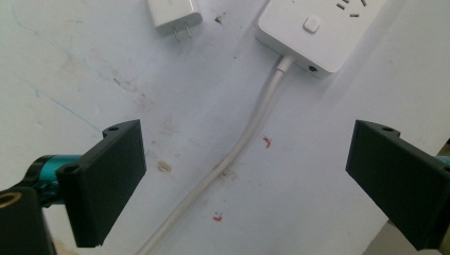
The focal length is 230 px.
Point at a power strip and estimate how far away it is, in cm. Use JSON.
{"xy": [311, 29], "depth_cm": 20.2}
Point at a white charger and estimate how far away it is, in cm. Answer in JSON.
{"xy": [175, 13], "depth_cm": 21.7}
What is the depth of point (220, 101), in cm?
24.1
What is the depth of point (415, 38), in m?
0.22
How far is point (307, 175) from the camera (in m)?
0.24
